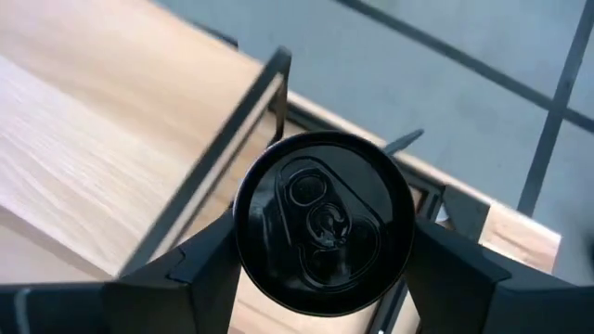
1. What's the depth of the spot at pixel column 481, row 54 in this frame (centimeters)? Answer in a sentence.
From the lens, the spot at pixel column 481, row 54 is about 145.0 centimeters away.
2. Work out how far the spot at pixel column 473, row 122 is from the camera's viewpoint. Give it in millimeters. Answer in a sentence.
The spot at pixel column 473, row 122 has a depth from the camera of 1350 millimeters.
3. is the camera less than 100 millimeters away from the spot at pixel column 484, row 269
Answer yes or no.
yes
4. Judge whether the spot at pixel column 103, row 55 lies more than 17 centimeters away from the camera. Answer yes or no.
yes
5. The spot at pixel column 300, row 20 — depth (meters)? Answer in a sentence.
The spot at pixel column 300, row 20 appears at a camera distance of 1.414 meters.
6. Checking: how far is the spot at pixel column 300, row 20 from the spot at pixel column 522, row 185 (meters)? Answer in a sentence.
The estimated distance from the spot at pixel column 522, row 185 to the spot at pixel column 300, row 20 is 1.230 meters.
